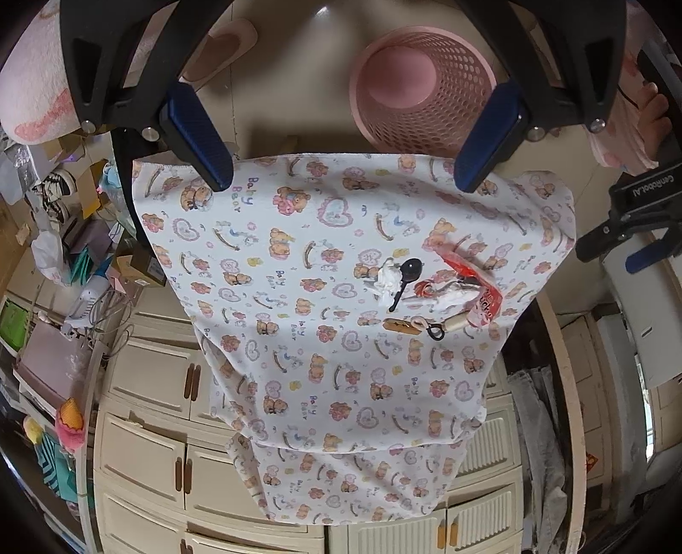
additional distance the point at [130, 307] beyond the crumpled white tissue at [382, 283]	0.405 meters.
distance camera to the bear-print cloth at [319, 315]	0.388 meters.
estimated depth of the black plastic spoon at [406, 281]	0.315 meters.
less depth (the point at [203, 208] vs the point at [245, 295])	The point at [203, 208].
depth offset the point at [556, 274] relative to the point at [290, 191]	0.813 meters.
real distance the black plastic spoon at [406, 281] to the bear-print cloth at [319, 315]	0.146 meters.
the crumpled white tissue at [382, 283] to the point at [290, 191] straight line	0.154 meters.
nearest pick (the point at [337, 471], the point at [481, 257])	The point at [481, 257].
